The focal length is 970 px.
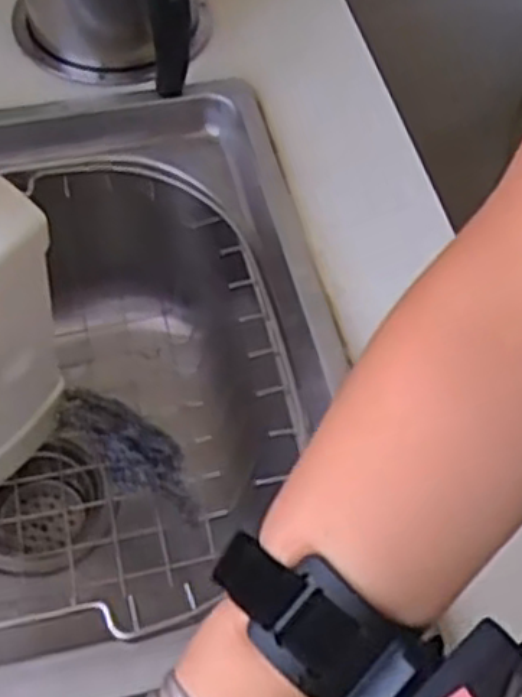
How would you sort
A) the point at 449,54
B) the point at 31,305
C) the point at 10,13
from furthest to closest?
the point at 449,54, the point at 10,13, the point at 31,305

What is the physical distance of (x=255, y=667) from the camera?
1.089 feet

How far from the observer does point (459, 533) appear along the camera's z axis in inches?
13.28

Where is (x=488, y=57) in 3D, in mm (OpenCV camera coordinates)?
(288, -368, 1207)

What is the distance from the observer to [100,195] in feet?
2.04

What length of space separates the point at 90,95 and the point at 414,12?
0.59 m

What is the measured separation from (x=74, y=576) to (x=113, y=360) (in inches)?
5.57

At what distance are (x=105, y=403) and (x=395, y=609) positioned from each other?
30.3cm

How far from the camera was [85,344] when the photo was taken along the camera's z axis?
66.7 cm

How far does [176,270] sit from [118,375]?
0.09m

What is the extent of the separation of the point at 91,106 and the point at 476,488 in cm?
39.6

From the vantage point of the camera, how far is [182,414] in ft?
2.06

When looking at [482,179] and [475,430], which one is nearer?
[475,430]

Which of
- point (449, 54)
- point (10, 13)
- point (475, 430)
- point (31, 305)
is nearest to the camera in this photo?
point (475, 430)

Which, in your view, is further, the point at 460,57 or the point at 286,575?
the point at 460,57

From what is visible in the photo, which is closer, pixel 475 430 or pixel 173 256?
pixel 475 430

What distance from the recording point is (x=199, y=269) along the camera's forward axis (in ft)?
2.21

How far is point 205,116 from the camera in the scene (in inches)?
25.07

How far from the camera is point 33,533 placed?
64.2 cm

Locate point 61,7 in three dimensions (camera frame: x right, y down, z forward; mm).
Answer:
(-130, -222, 611)

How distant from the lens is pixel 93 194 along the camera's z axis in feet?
2.03

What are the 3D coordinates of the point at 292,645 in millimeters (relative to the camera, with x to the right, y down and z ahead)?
(10, 95, 326)

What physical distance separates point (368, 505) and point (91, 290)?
415mm
